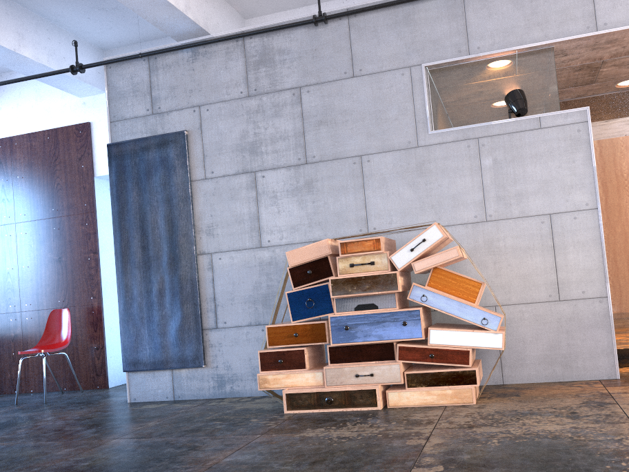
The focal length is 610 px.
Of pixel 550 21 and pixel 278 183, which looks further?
pixel 278 183

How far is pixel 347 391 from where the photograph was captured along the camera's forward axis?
440 centimetres

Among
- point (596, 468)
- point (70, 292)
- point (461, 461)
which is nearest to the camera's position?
point (596, 468)

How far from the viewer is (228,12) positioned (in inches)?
257

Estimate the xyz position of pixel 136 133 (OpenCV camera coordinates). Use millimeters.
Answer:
(-1716, -985, 6064)

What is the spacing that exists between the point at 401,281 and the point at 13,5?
4740 mm

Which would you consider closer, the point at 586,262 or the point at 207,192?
the point at 586,262

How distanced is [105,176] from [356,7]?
374 cm

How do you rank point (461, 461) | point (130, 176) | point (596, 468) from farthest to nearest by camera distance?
point (130, 176) > point (461, 461) > point (596, 468)

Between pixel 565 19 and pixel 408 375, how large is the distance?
3.09 metres

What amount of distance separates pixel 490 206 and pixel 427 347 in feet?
4.51

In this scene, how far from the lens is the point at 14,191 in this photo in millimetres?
7771

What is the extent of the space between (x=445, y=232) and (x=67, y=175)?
16.4 ft

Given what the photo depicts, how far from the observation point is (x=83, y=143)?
24.6 feet

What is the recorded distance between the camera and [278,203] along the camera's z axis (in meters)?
5.54

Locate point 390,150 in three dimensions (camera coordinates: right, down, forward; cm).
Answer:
(66, -73, 525)

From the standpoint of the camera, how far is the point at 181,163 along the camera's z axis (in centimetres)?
585

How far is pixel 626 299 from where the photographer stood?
8.95 meters

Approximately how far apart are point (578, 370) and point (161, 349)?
145 inches

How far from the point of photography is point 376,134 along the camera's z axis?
208 inches

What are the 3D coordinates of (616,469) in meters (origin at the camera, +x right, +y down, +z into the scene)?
(1.29, 1.00, 2.50)

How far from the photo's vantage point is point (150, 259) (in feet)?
19.3

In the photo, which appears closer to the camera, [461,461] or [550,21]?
[461,461]
